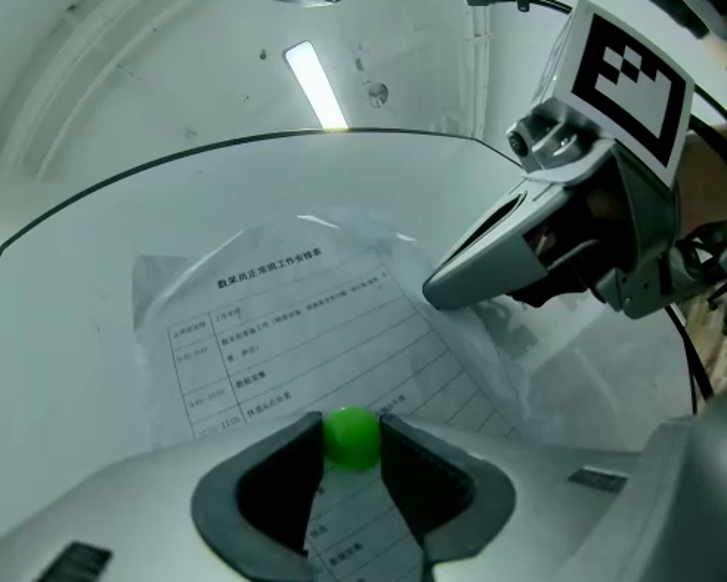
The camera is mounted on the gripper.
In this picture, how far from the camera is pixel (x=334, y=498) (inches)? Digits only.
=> 3.2
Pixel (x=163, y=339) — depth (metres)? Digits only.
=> 0.102
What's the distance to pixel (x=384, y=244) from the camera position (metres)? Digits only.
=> 0.185
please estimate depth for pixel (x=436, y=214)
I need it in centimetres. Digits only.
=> 24.4
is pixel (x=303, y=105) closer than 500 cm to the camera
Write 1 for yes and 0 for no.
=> 1
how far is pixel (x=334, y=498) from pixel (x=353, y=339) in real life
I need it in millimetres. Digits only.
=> 86
